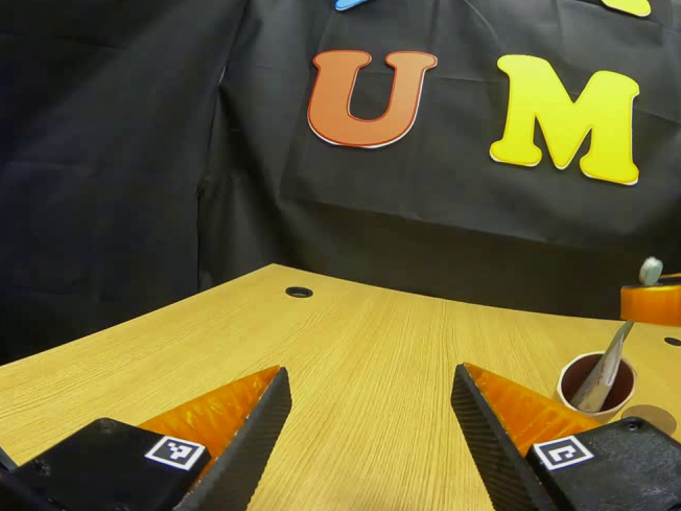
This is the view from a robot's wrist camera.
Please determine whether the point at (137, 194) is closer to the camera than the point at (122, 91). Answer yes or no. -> no
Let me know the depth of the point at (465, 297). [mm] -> approx. 664 millimeters
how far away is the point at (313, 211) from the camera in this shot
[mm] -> approx. 732 millimeters
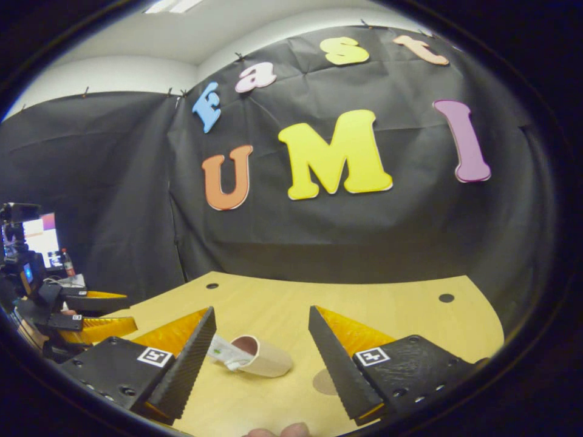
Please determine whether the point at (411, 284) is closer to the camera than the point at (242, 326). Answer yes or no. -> no
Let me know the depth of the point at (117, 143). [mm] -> approx. 802 millimeters
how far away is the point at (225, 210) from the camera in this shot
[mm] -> approx. 859 millimeters
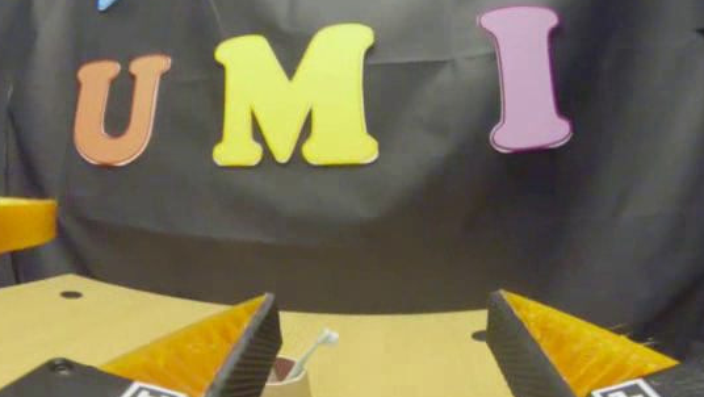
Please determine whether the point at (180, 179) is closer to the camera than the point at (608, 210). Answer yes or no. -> no
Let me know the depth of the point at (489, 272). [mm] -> approx. 751 millimeters
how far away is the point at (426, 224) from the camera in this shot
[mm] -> approx. 755 millimeters
